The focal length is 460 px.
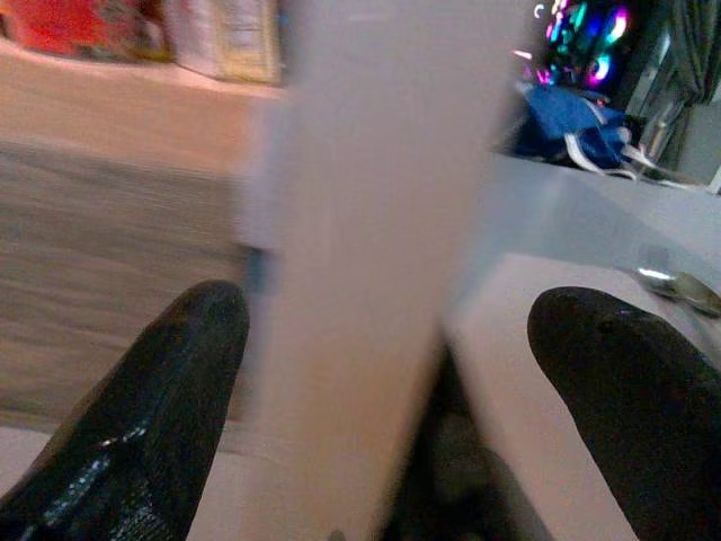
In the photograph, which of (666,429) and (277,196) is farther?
(277,196)

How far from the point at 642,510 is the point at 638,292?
1.051 feet

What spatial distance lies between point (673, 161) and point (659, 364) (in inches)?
43.25

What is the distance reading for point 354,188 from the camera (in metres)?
0.17

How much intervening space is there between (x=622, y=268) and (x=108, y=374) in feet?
1.33

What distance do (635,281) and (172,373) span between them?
38.7 centimetres

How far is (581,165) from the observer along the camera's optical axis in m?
0.96

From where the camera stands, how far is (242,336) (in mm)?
102

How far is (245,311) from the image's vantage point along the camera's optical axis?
10.2 cm

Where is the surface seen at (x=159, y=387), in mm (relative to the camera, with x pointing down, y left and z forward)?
(17, 28, 63)

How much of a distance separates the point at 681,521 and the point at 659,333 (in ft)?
0.09

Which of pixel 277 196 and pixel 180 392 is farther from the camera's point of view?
pixel 277 196

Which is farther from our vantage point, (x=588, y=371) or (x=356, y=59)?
(x=356, y=59)

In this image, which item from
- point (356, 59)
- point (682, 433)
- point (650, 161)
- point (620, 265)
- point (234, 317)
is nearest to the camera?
point (682, 433)

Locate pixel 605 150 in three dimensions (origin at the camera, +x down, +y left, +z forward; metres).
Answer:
(-0.242, -0.517, 0.977)

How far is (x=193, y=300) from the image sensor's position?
3.30 inches

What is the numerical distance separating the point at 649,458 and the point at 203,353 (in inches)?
2.82

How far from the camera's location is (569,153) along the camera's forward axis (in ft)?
3.16

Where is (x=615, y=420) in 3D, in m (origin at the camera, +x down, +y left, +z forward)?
(0.026, -0.043, 0.078)

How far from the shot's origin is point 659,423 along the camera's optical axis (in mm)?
68

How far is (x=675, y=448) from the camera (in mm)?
66

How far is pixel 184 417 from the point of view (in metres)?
0.07

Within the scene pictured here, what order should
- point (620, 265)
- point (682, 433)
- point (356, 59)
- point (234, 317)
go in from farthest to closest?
point (620, 265) → point (356, 59) → point (234, 317) → point (682, 433)
